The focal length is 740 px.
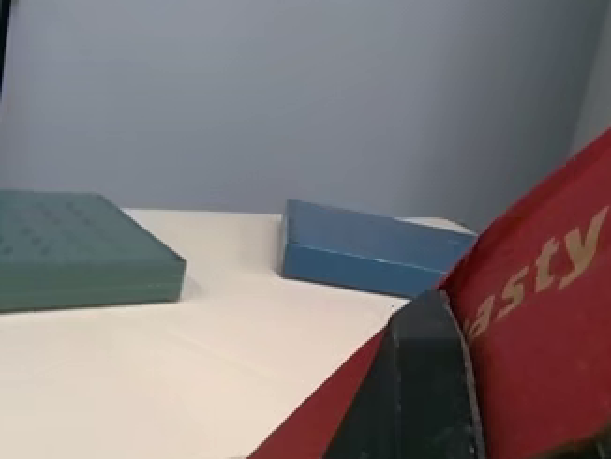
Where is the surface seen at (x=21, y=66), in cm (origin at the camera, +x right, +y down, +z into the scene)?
(-30.7, -17.7, 85.0)

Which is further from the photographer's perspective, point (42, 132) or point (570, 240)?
point (42, 132)

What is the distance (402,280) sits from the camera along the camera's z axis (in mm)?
613

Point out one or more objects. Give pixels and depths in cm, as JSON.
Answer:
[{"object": "pizza box", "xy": [602, 250], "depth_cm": 6.6}]

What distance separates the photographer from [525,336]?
7.0cm

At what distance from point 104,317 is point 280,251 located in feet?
0.68

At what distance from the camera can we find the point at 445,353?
0.232ft

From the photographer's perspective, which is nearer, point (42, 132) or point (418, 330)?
point (418, 330)

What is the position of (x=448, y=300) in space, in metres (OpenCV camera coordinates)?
(0.017, 0.008, 0.087)

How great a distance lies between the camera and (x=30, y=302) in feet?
1.50

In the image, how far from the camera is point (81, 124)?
0.90m

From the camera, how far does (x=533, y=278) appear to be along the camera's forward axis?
74 millimetres

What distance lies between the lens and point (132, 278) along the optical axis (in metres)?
0.49

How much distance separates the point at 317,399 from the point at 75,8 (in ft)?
2.69

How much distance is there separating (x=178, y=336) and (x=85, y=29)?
0.52m

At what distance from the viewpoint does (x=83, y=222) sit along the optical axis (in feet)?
1.82

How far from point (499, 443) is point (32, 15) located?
0.86 meters
